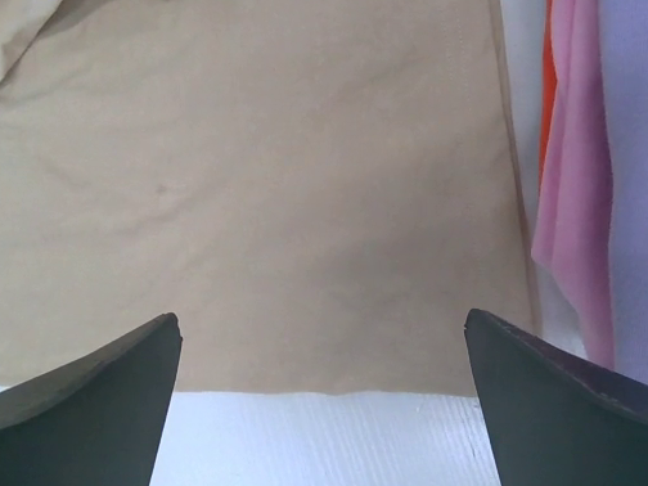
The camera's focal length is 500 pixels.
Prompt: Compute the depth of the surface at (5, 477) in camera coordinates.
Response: ~6.8 centimetres

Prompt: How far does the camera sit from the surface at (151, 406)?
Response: ~12.3 centimetres

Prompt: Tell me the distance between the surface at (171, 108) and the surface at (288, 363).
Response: ~16.1 centimetres

